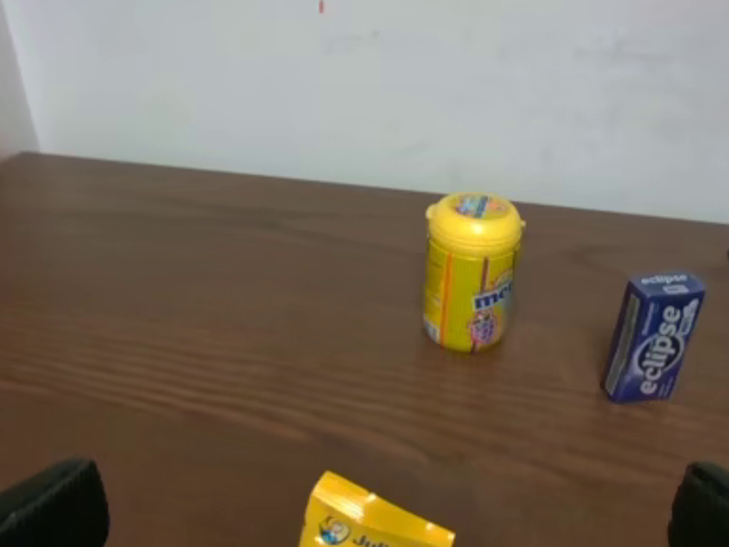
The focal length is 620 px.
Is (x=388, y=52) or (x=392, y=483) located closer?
(x=392, y=483)

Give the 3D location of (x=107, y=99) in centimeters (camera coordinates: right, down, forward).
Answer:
(-28.6, -19.4, 69.5)

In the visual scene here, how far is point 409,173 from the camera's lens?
2.101 ft

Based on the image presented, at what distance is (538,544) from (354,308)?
210mm

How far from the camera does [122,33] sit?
2.123 ft

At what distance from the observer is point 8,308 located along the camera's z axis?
1.430ft

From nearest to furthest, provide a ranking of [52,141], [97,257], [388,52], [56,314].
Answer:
[56,314] < [97,257] < [388,52] < [52,141]

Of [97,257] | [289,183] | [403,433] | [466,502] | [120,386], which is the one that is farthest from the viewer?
[289,183]

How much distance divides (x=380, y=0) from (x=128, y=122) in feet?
1.065

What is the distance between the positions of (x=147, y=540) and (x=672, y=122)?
1.726 ft

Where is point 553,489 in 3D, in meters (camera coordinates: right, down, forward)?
(0.094, 0.107, 0.302)

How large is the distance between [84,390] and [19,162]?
0.428 metres

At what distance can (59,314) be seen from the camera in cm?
42.9

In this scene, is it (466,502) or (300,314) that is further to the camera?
(300,314)

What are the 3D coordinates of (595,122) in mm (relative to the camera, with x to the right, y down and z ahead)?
(214, -140, 564)

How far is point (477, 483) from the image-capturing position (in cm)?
30.5

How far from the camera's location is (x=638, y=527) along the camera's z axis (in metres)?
0.283

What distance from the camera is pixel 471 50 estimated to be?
0.561m

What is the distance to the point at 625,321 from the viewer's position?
13.31 inches

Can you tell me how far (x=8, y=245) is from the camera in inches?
20.21

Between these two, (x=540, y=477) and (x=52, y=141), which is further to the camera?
(x=52, y=141)

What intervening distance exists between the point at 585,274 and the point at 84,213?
44.2cm

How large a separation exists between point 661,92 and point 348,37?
0.289 meters
